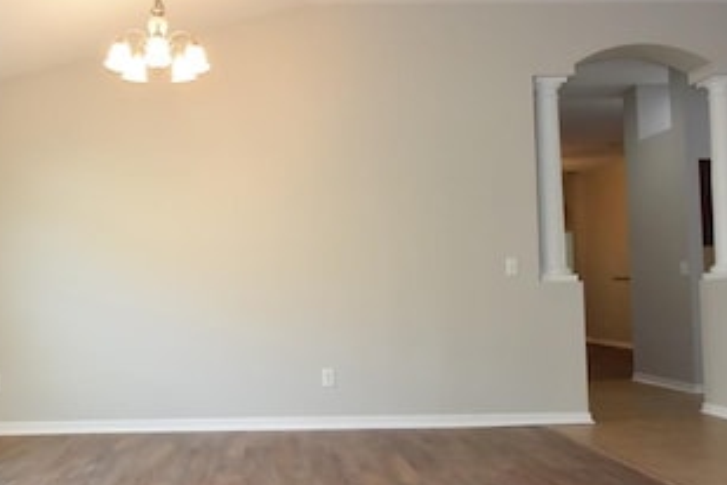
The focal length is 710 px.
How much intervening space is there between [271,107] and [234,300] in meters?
1.42

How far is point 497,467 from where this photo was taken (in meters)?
3.95

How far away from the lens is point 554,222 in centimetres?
541

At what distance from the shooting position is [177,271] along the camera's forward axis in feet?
16.0

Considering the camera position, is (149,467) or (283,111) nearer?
(149,467)

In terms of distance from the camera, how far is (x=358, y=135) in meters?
5.18

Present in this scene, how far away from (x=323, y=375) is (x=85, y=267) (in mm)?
1847

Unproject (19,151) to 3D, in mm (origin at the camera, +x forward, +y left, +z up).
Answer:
(4788, 2467, 650)

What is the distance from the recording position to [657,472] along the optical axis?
385 cm

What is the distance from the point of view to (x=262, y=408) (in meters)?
4.92

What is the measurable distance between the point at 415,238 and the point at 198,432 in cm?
204

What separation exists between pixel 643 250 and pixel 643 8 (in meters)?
2.68

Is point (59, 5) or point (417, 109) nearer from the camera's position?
point (59, 5)

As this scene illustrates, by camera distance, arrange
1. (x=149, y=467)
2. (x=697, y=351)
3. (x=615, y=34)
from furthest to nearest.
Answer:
(x=697, y=351), (x=615, y=34), (x=149, y=467)

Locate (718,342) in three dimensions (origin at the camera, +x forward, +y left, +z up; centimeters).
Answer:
(551, -251, -72)

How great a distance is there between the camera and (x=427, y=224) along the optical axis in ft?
17.0

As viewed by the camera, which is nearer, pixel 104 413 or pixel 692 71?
pixel 104 413

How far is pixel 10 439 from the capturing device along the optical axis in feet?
14.8

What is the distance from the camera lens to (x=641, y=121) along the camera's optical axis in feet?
24.7

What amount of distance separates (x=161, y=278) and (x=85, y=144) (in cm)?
111

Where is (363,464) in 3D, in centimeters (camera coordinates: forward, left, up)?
(397, 2, -124)

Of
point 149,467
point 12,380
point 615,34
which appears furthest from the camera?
point 615,34

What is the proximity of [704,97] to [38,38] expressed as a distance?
5.67m
